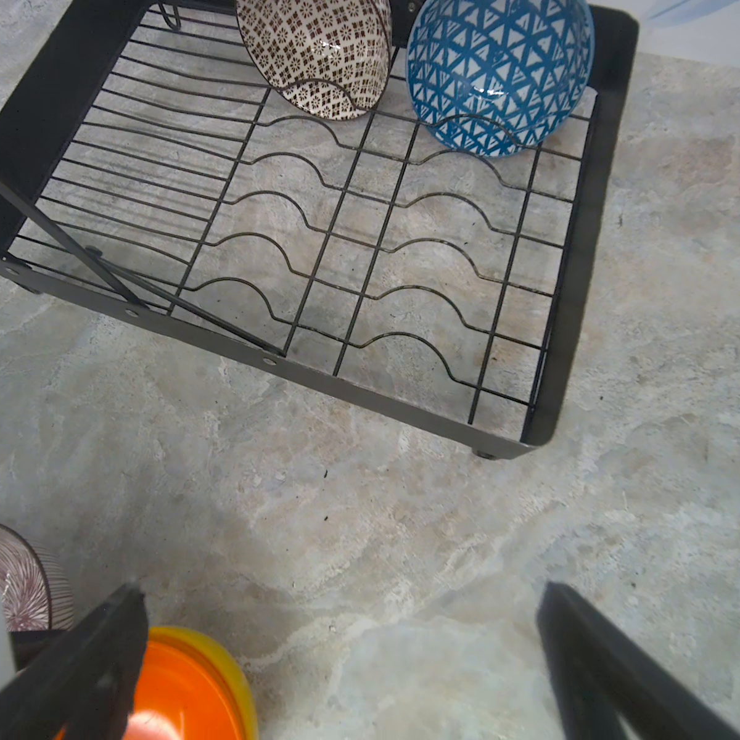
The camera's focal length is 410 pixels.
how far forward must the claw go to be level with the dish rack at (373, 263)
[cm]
23.9 cm
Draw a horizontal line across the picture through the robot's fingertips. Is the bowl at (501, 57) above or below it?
above
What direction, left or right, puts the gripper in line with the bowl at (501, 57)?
right
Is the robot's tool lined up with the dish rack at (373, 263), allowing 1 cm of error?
no
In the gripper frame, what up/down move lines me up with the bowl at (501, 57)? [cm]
14.2 cm up
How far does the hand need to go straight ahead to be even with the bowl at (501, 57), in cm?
30.2 cm
